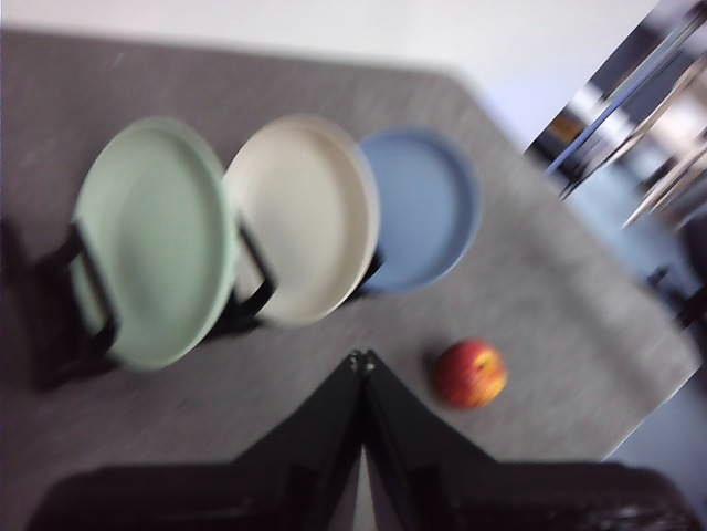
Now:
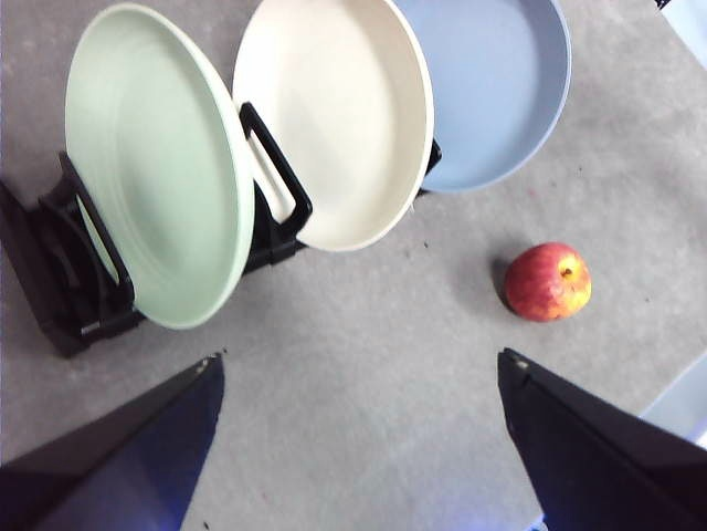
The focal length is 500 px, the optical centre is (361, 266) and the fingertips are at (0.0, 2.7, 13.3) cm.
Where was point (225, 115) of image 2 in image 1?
[223, 202]
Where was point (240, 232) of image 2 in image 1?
[223, 283]
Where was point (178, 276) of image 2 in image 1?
[157, 326]
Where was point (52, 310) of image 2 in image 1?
[36, 347]
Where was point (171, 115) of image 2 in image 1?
[174, 204]
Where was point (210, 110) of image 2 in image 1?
[210, 200]
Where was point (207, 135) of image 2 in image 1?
[202, 220]
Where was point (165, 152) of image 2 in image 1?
[163, 230]
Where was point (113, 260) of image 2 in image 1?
[104, 306]
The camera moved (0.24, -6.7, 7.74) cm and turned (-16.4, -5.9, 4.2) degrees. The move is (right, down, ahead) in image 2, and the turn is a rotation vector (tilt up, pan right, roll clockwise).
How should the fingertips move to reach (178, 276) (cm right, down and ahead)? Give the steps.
Match in image 1: (157, 326)
Lens distortion: small
With the camera's turn undone = (157, 326) rotated by (16.4, 5.9, -4.2) degrees = (214, 195)
Disparity in y = 195 - 276 = -81 px
Pixels from centre = 195 - 266 = -71 px
Depth = (focal length · move down - pixels from centre · move ahead) / disparity = (500 · (-6.7) - (-71) · 7.74) / (-81) = (-3350 - (-549.54)) / (-81) = -2800.46 / (-81) = 34.6 cm
Right of the camera = (x - centre x) · depth / focal length = (178 - 361) · 34.6 / 500 = -12.7 cm
Down from the camera = (y - centre y) · depth / focal length = (276 - 266) · 34.6 / 500 = 0.7 cm
From the fingertips = (right, down, depth) - fingertips = (-12.7, 0.7, 34.6) - (0.0, 2.7, 13.3) = (-12.7, -2.0, 21.3) cm
Would the fingertips close on that exact spot? no
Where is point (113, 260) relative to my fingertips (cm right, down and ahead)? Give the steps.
Match in image 1: (104, 306)
Lens distortion: small
With the camera's turn undone = (104, 306) rotated by (16.4, 5.9, -4.2) degrees = (162, 179)
Disparity in y = 179 - 260 = -81 px
Pixels from centre = 179 - 266 = -87 px
Depth = (focal length · move down - pixels from centre · move ahead) / disparity = (500 · (-6.7) - (-87) · 7.74) / (-81) = (-3350 - (-673.38)) / (-81) = -2676.62 / (-81) = 33.0 cm
Right of the camera = (x - centre x) · depth / focal length = (113 - 361) · 33.0 / 500 = -16.4 cm
Down from the camera = (y - centre y) · depth / focal length = (260 - 266) · 33.0 / 500 = -0.4 cm
From the fingertips = (right, down, depth) - fingertips = (-16.4, -0.4, 33.0) - (0.0, 2.7, 13.3) = (-16.4, -3.1, 19.7) cm
Would the fingertips close on that exact spot? no
